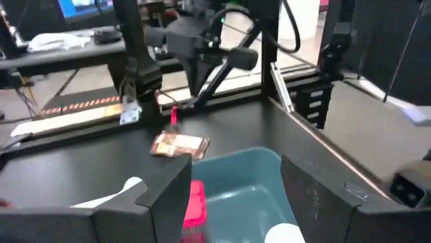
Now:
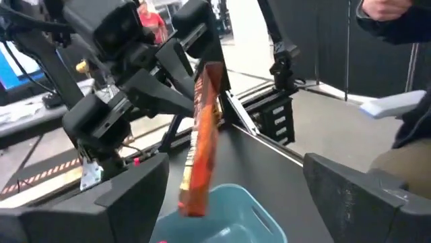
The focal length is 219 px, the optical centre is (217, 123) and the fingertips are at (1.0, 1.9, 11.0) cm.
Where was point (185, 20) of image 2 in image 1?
out of view
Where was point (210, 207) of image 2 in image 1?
[241, 164]
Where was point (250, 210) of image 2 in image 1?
[277, 174]
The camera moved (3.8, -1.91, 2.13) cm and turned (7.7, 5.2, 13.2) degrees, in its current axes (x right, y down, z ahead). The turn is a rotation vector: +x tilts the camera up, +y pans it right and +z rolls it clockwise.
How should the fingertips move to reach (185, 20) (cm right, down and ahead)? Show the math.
Same point in image 1: out of view, so can't triangulate
Depth ≈ 22.5 cm
Right of the camera = (x - centre x) · depth / focal length = (185 - 217) · 22.5 / 219 = -3.3 cm
Down from the camera = (y - centre y) · depth / focal length = (20 - 123) · 22.5 / 219 = -10.6 cm
From the fingertips = (right, down, depth) - fingertips = (-3.3, -10.6, 22.5) - (1.0, 1.9, 11.0) = (-4.3, -12.5, 11.5) cm
Between the fingers? no
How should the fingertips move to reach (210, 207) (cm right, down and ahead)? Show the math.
Same point in image 1: (241, 164)
Lens distortion: small
With the camera's turn undone = (241, 164) rotated by (-7.7, -5.2, -13.2) degrees = (234, 190)
Shift in x = 234 - 210 = 24 px
Pixels from centre = 234 - 217 = 17 px
Depth = (focal length · move right - pixels from centre · move ahead) / shift = (219 · 3.8 - 17 · 2.13) / 24 = (832.2 - 36.21) / 24 = 795.99 / 24 = 33.2 cm
Right of the camera = (x - centre x) · depth / focal length = (210 - 217) · 33.2 / 219 = -1.1 cm
Down from the camera = (y - centre y) · depth / focal length = (207 - 123) · 33.2 / 219 = 12.7 cm
From the fingertips = (right, down, depth) - fingertips = (-1.1, 12.7, 33.2) - (1.0, 1.9, 11.0) = (-2.1, 10.8, 22.2) cm
Between the fingers? no
